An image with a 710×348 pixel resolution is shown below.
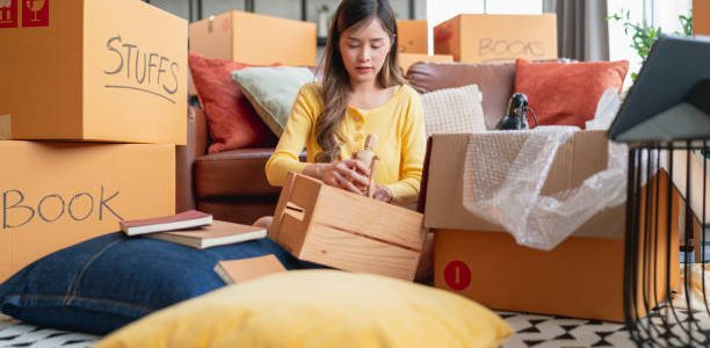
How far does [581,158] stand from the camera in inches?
45.6

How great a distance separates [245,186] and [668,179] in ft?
4.15

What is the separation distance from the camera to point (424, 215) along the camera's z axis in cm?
133

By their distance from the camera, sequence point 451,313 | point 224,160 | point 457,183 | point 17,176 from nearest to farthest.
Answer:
point 451,313
point 457,183
point 17,176
point 224,160

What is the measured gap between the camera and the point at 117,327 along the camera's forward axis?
1178 millimetres

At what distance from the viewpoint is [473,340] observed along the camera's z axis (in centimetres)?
86

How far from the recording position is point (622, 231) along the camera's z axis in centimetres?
114

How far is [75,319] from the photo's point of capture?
122 centimetres

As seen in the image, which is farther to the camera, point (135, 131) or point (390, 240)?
point (135, 131)

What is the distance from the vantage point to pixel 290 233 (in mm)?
1335

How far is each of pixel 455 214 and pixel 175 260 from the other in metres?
0.48

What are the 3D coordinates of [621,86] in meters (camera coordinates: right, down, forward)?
(0.85, -0.28, 2.32)

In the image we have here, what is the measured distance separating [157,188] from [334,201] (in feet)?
2.29

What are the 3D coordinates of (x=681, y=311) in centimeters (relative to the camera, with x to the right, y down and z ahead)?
(57, 24, 126)

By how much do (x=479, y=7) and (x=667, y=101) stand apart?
13.5ft

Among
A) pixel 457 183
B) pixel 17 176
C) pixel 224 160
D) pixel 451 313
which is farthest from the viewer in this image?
pixel 224 160

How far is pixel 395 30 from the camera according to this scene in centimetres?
178

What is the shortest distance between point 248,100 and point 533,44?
5.23ft

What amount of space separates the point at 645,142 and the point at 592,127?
1.77ft

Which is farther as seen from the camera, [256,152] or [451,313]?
[256,152]

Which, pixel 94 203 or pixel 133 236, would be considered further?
pixel 94 203

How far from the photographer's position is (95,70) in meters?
1.59

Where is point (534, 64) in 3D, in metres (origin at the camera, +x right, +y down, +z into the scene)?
(0.59, -0.36, 2.40)
